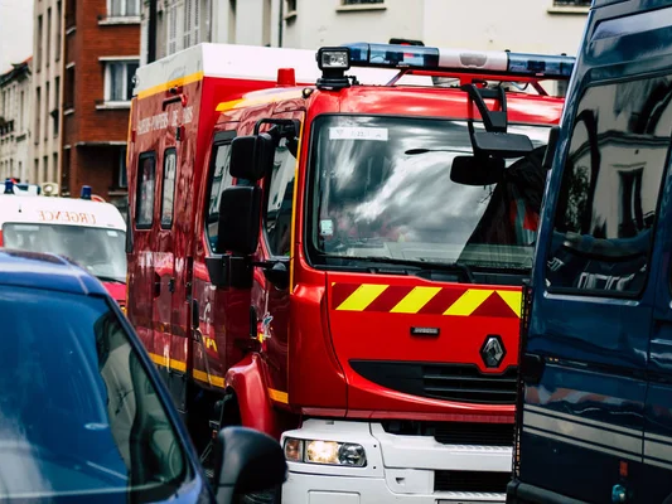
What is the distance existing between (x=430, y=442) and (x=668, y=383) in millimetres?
4015

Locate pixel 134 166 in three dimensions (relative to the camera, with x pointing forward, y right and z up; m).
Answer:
(16.54, -1.56, 0.66)

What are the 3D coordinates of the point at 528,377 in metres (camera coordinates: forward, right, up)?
(8.53, 0.77, -0.50)

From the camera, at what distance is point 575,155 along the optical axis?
8352mm

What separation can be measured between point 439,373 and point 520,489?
2571 millimetres

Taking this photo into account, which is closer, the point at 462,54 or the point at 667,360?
the point at 667,360

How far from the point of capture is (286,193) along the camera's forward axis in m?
11.6

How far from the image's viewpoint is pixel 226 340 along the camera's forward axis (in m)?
12.6

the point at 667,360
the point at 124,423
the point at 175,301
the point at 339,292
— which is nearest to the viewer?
the point at 124,423

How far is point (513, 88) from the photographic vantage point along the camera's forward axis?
1289cm

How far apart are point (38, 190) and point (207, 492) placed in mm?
29505

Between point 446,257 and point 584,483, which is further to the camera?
point 446,257

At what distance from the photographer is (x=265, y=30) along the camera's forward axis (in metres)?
47.8

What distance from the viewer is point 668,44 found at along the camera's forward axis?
7576 millimetres

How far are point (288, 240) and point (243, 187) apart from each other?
1.26 feet

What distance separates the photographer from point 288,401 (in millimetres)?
11120

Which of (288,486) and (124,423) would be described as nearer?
(124,423)

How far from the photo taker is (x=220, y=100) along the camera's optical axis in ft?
45.5

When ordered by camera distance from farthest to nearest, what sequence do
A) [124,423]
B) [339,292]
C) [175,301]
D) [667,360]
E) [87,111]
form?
[87,111] → [175,301] → [339,292] → [667,360] → [124,423]

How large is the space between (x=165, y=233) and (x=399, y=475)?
14.5 ft

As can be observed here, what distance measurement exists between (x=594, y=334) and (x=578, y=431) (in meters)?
0.42

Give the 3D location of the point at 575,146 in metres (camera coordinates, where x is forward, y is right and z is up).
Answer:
(8.36, 0.94, 0.41)

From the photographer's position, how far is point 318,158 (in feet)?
37.1
